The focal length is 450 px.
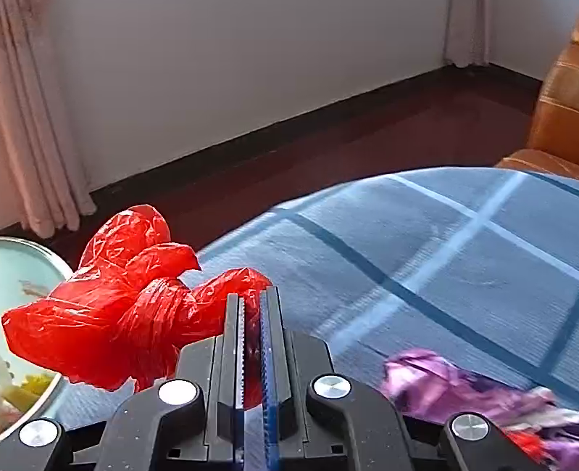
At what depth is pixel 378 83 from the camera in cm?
198.3

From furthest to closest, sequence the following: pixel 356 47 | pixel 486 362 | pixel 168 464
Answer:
1. pixel 356 47
2. pixel 486 362
3. pixel 168 464

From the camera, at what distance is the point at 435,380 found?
19.7 centimetres

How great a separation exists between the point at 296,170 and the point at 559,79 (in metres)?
0.99

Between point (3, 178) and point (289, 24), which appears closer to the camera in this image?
point (3, 178)

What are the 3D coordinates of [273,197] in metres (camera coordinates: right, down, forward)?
(-0.053, -0.126, 1.493)

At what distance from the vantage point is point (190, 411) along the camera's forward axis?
76 millimetres

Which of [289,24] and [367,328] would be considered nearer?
[367,328]

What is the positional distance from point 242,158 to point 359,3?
816mm

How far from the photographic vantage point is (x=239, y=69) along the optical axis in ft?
4.71

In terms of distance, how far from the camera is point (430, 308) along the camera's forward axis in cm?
27.2

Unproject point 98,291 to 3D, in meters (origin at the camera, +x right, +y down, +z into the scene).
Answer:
(-0.061, 0.019, 0.135)

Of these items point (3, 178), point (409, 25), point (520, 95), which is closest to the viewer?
point (3, 178)

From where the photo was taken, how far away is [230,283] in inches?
5.12

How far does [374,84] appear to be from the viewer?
6.423 ft

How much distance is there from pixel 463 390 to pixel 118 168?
51.39 inches

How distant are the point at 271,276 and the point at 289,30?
1429mm

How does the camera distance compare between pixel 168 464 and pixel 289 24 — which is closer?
pixel 168 464

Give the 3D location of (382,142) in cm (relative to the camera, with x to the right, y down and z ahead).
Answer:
(39.2, -38.1, 181.9)

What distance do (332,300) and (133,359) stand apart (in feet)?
0.55

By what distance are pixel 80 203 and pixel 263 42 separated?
2.704 feet

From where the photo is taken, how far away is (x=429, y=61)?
2.18 m

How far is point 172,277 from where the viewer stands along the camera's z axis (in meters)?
0.14
